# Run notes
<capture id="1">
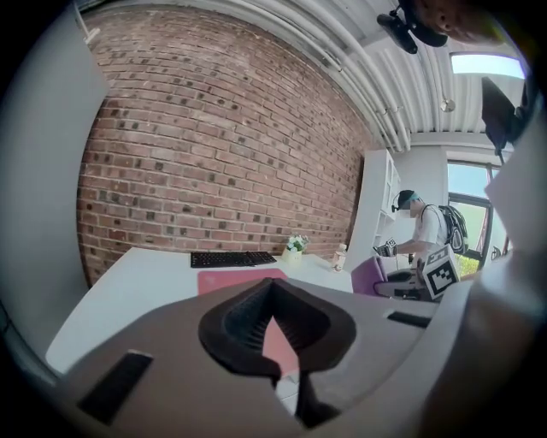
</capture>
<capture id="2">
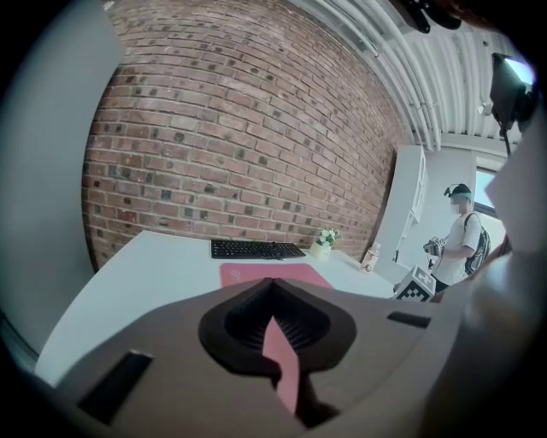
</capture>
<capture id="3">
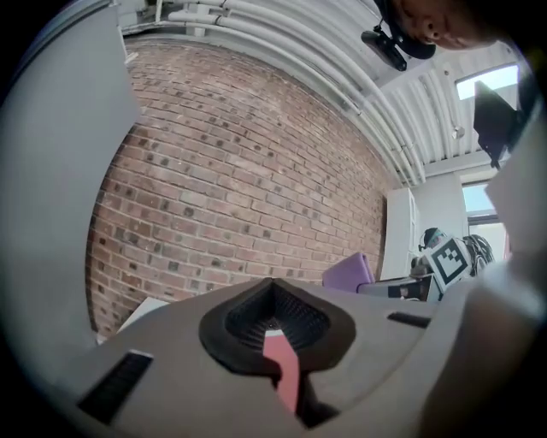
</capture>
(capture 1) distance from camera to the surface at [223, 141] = 59 centimeters
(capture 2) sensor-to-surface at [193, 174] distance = 46 centimeters
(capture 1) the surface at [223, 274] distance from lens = 50 centimeters
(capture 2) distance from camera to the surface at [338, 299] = 7 centimeters
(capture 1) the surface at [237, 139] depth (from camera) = 62 centimeters
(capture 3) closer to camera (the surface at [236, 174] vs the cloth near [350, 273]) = the cloth near [350, 273]
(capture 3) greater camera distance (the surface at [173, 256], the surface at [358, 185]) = the surface at [358, 185]
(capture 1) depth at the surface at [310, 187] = 94 centimeters
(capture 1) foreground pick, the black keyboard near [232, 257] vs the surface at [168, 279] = the surface at [168, 279]
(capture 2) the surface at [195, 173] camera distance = 46 centimeters
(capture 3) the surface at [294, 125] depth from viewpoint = 75 centimeters
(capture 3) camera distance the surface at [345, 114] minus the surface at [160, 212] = 66 centimeters
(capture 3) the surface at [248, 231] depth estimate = 58 centimeters
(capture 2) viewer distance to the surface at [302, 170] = 65 centimeters
